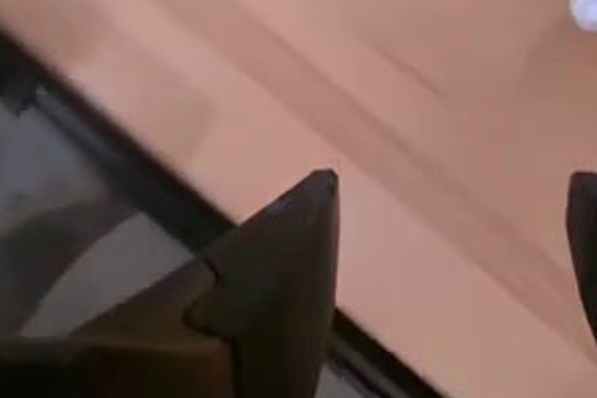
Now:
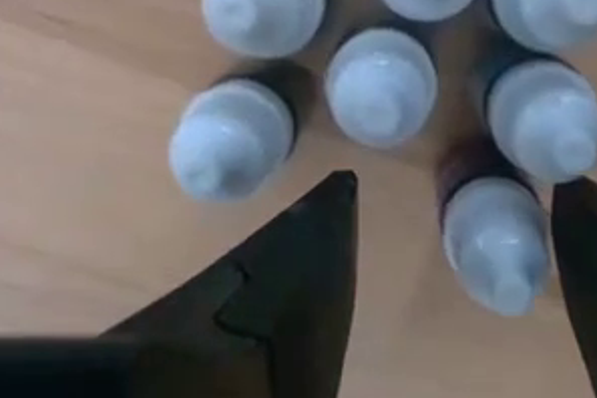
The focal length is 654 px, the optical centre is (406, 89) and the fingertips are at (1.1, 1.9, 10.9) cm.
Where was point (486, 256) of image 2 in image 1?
[587, 3]
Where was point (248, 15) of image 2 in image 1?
out of view
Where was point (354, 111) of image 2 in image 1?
out of view
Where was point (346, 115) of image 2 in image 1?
out of view
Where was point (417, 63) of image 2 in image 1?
out of view
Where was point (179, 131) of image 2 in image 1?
out of view
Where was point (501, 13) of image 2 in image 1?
out of view
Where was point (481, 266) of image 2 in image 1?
[579, 3]
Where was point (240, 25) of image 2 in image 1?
out of view
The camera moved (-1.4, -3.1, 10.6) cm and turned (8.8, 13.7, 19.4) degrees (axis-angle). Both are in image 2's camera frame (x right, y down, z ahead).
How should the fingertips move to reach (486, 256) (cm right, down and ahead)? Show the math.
Same point in image 1: (587, 3)
Lens distortion: small
With the camera's turn undone = (587, 3) rotated by (-8.8, -13.7, -19.4) degrees = (407, 77)
Disparity in y = 77 - 256 = -179 px
Pixels from centre = 77 - 89 = -12 px
Depth = (focal length · move down - pixels from centre · move ahead) / disparity = (654 · (-3.1) - (-12) · 10.6) / (-179) = (-2027.4 - (-127.2)) / (-179) = -1900.2 / (-179) = 10.6 cm
Right of the camera = (x - centre x) · depth / focal length = (486 - 406) · 10.6 / 654 = 1.3 cm
Down from the camera = (y - centre y) · depth / focal length = (256 - 89) · 10.6 / 654 = 2.7 cm
From the fingertips = (right, down, depth) - fingertips = (1.3, 2.7, 10.6) - (1.1, 1.9, 10.9) = (0.2, 0.8, -0.3) cm
Between the fingers? yes
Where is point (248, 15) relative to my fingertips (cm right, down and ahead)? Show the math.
Same point in image 1: out of view, so can't triangulate
Estimated depth ≈ 9.2 cm
Right of the camera = (x - centre x) · depth / focal length = (248 - 406) · 9.2 / 654 = -2.2 cm
Down from the camera = (y - centre y) · depth / focal length = (15 - 89) · 9.2 / 654 = -1.0 cm
From the fingertips = (right, down, depth) - fingertips = (-2.2, -1.0, 9.2) - (1.1, 1.9, 10.9) = (-3.3, -2.9, -1.7) cm
Between the fingers? no
